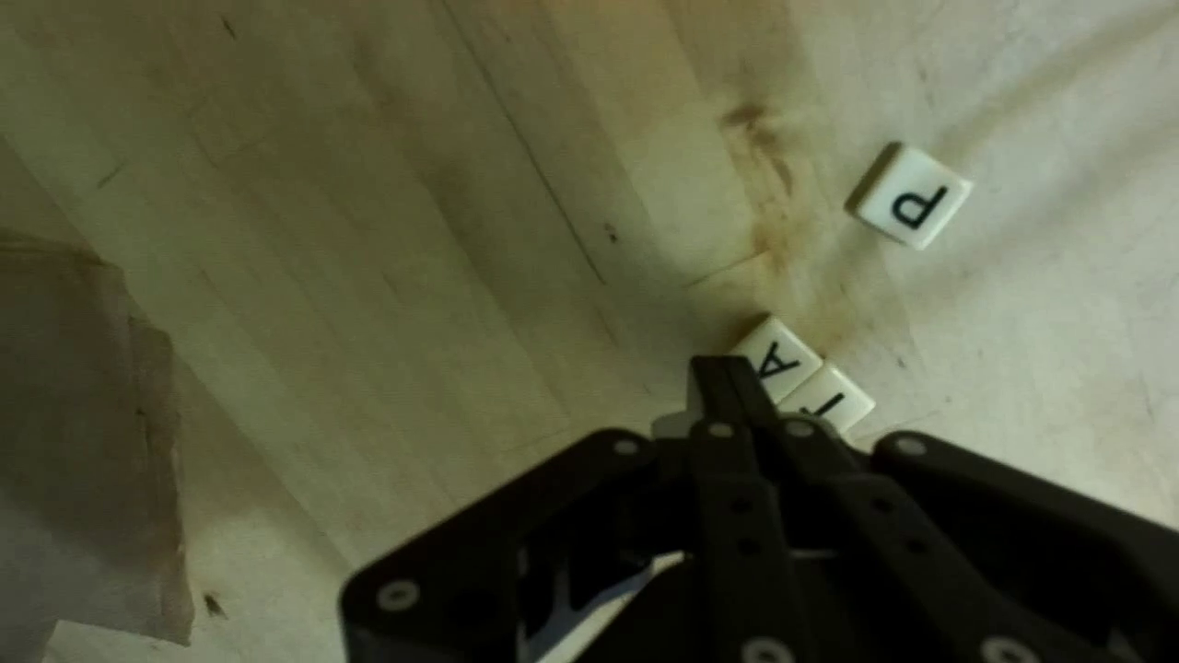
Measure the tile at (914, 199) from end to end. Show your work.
True size ≈ 2.1 cm
Edges: (870, 171), (947, 221)
Apparent size = sqrt((947 - 870)^2 + (221 - 171)^2) = 92 px
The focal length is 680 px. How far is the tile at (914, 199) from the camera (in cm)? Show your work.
Distance from the camera = focal length * true size / apparent size = 680 * 2.1 / 92 = 15.5 cm
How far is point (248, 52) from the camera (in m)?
0.16
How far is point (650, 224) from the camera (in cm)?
16.7
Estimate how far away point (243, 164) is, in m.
0.17
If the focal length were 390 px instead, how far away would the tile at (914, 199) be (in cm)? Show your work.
Distance from the camera = focal length * true size / apparent size = 390 * 2.1 / 92 = 8.9 cm
